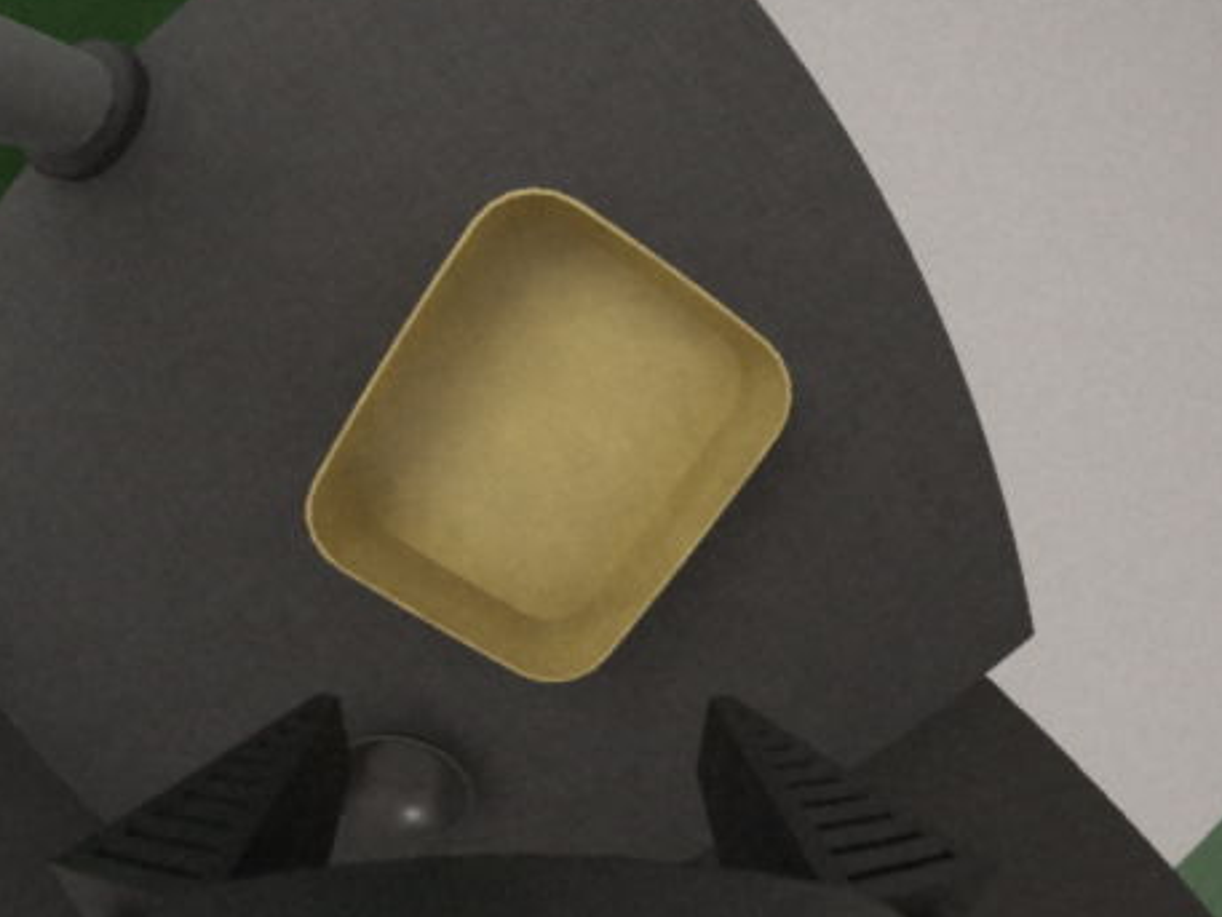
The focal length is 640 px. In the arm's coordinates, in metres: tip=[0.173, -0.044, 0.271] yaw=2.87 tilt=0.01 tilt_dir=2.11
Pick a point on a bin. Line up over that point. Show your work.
Bin: at (546, 439)
Going straight down, the gripper lands at: (522, 436)
Error right in the picture: about 0.013 m
Error up in the picture: about -0.002 m
Picture right, in the arm's axes = (cos(yaw), sin(yaw)) = (cos(2.87), sin(2.87)) = (-0.963, 0.268)
Picture up, in the arm's axes = (-sin(yaw), cos(yaw)) = (-0.268, -0.963)
Move = error right * picture right + error up * picture up = 0.013 * (-0.963, 0.268) + (-0.002) * (-0.268, -0.963) = (-0.012, 0.005) m
Goal = tip + move = (0.173, -0.044) + (-0.012, 0.005) = (0.161, -0.039) m
Distance to move = sqrt((-0.012)^2 + 0.005^2) = 0.013 m
Already lined up (within 0.02 m)? 0.013 < 0.02, so yes
